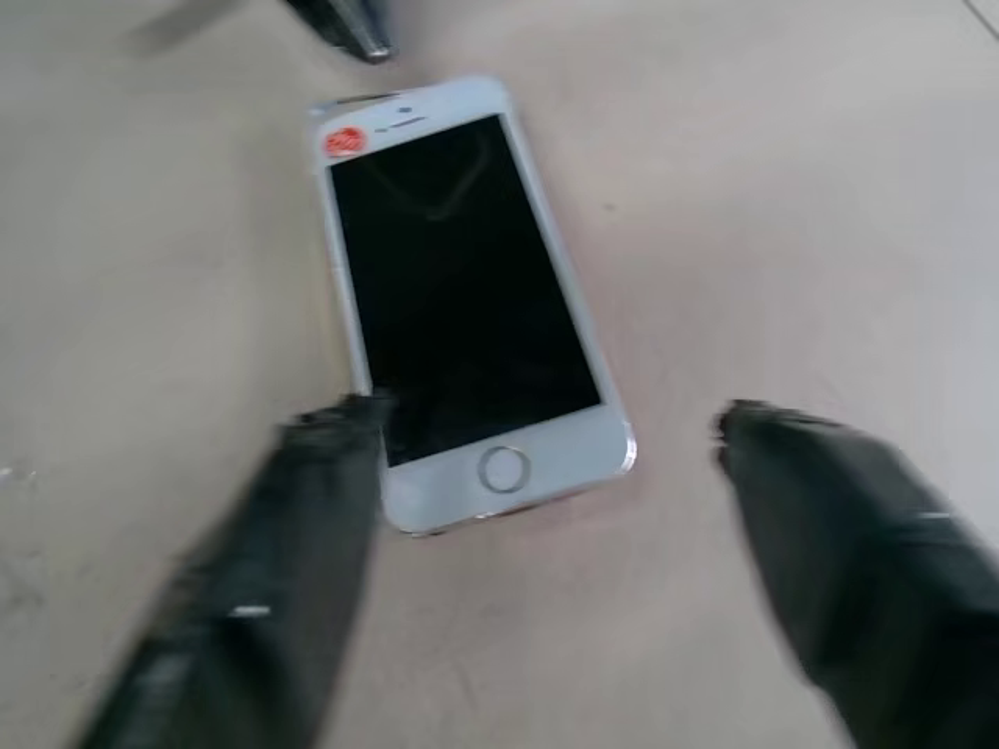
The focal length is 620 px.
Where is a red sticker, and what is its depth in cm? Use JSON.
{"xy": [345, 141], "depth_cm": 17.2}
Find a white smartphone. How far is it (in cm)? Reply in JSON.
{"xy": [487, 429], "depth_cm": 14.4}
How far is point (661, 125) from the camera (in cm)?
18.5
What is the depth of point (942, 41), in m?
0.198
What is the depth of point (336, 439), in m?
0.082
